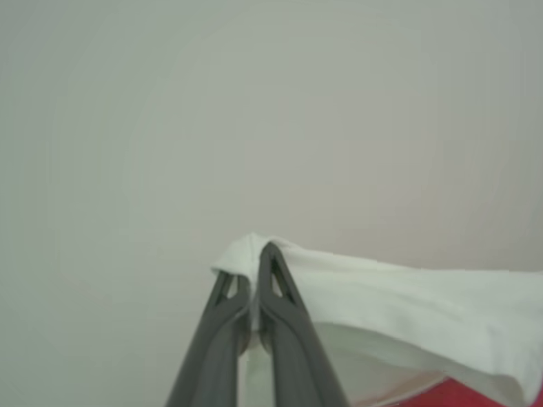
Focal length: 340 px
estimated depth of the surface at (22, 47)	27.4 centimeters
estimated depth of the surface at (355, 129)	37.2 centimeters
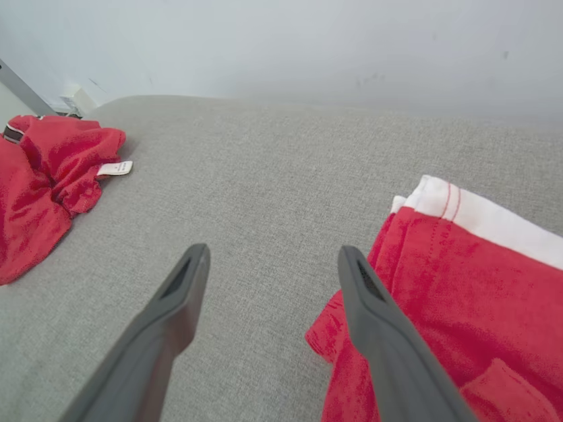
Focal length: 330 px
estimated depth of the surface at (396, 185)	23.8 centimeters
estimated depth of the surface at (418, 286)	13.8 centimeters
